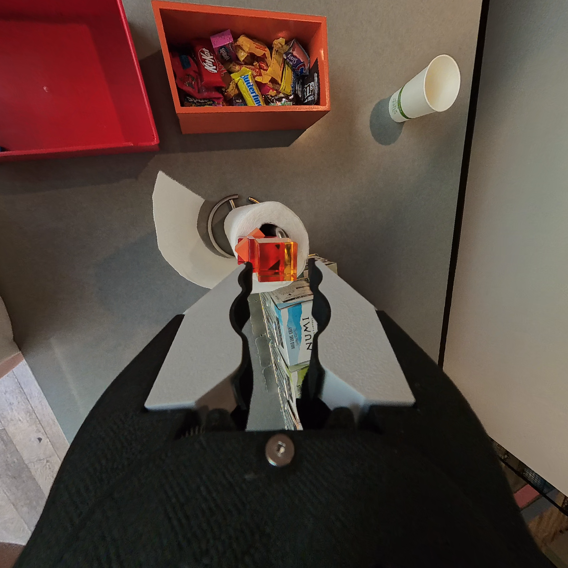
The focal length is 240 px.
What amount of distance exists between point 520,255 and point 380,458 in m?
2.373

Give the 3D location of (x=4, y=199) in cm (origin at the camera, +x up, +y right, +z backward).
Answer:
(13.8, -45.4, -38.8)

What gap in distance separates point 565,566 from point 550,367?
3.822 m

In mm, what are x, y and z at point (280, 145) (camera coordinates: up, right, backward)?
(288, -8, -497)

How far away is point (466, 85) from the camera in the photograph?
595mm

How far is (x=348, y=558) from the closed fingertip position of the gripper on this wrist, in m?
0.129

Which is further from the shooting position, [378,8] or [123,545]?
[378,8]

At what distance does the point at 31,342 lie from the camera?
1.481 ft

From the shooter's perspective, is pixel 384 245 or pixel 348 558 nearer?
pixel 348 558

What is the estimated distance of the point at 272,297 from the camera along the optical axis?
332mm

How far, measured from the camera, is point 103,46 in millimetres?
375

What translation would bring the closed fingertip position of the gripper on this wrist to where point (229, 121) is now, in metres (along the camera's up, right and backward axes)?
(0.266, -0.093, -0.256)

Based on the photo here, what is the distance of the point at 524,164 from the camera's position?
1.598m

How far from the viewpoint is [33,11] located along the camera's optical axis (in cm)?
34.0

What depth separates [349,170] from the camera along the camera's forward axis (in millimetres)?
559

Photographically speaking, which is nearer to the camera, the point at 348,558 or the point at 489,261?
the point at 348,558

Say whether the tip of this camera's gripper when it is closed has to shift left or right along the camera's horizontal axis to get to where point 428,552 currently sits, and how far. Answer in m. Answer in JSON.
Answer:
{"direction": "right", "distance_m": 0.025}

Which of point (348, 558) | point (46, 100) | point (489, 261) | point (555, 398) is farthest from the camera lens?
point (555, 398)

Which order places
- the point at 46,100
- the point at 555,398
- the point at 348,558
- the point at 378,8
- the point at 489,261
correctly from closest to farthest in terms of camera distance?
the point at 348,558 → the point at 46,100 → the point at 378,8 → the point at 489,261 → the point at 555,398

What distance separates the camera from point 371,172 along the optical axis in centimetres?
57.8

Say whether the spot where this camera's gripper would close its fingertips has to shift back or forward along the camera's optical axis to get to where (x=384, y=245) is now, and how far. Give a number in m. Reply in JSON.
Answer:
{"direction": "forward", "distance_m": 0.494}

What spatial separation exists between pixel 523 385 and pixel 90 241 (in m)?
2.777

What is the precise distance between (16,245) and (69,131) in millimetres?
213

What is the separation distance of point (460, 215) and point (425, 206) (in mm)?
177

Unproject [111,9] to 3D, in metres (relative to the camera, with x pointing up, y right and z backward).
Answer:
(0.410, -0.258, -0.356)

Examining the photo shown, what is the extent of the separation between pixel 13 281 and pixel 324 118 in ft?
2.194

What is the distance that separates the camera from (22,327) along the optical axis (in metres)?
0.441
